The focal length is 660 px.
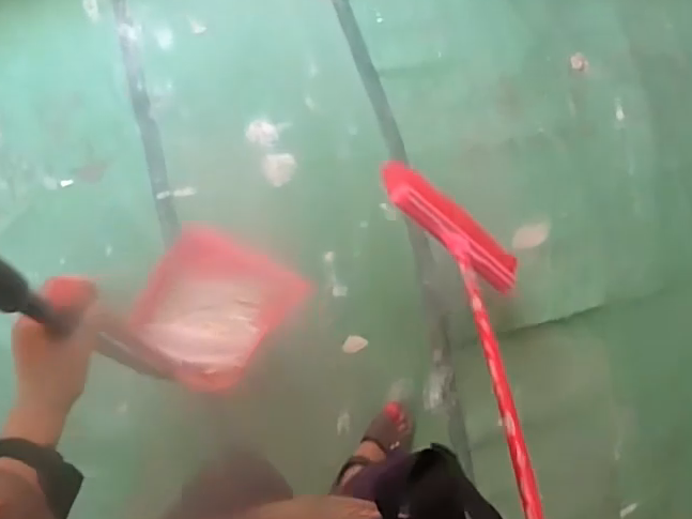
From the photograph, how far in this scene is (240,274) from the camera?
4.000ft

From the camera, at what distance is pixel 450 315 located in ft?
4.419

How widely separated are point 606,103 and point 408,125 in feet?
1.638

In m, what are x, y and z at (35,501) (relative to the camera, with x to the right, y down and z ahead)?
(-0.226, 0.177, 0.423)

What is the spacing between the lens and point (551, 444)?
1.343 meters

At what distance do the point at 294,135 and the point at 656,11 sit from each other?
1018mm

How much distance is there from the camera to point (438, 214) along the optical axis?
3.706 feet

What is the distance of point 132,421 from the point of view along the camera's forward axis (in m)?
1.298

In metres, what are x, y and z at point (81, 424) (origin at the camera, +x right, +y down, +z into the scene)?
(-0.552, 0.345, 1.277)

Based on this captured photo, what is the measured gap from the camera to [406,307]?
53.68 inches

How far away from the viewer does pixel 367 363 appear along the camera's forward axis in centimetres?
135.1

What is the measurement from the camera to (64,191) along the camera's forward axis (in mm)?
1385

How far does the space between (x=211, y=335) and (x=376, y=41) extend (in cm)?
79.1

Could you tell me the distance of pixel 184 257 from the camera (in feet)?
3.820

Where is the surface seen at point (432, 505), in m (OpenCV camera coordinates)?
(0.053, 0.140, 0.360)
